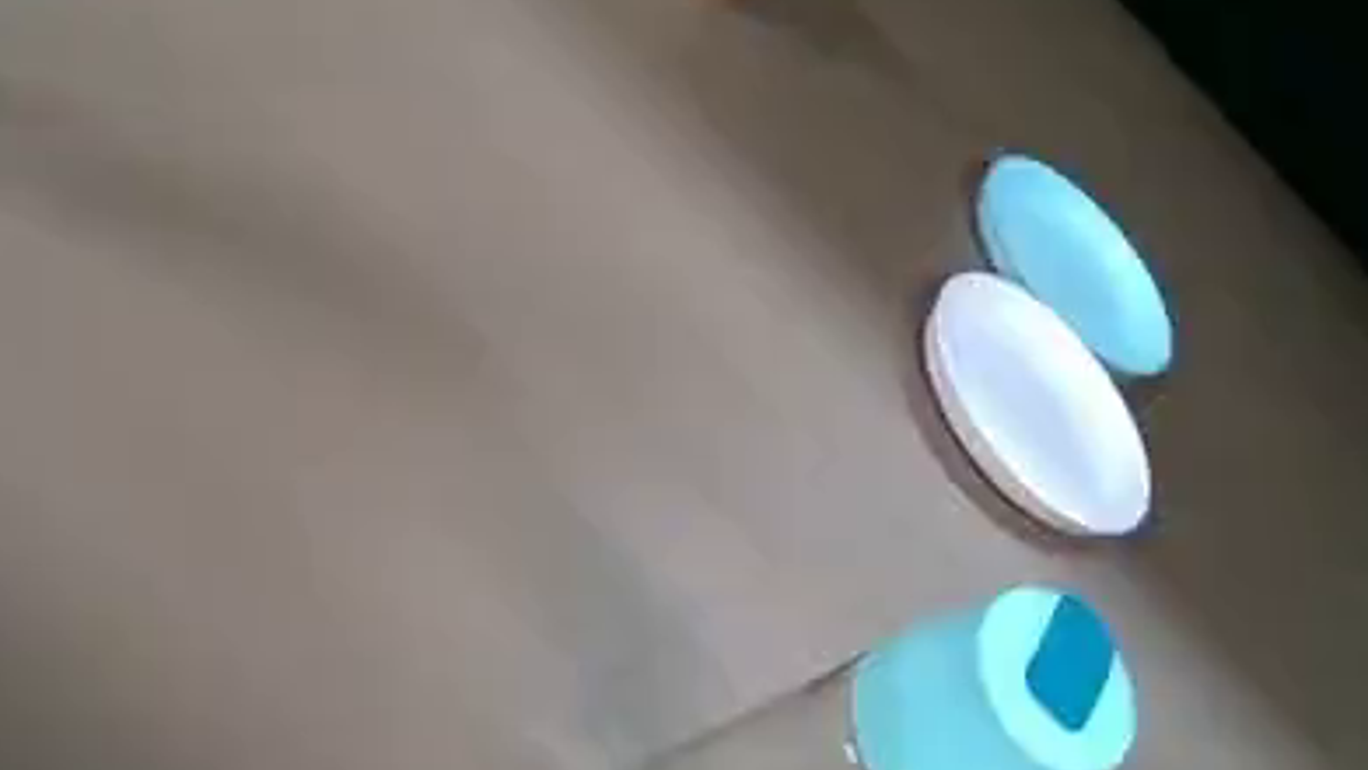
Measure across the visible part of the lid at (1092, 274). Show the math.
Real size ≈ 18.4 cm
Edges: (983, 180), (1171, 343)
Size in the image = √((1171 - 983)² + (343 - 180)²) = 249 px
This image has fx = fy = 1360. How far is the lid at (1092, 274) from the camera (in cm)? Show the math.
Depth = focal length × real size / size in the image = 1360 × 18.4 / 249 = 100.5 cm
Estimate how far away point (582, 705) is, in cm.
53.4
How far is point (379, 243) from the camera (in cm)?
59.4
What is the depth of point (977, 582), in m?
0.727
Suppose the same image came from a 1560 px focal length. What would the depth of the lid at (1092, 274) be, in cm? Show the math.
Depth = focal length × real size / size in the image = 1560 × 18.4 / 249 = 115.3 cm
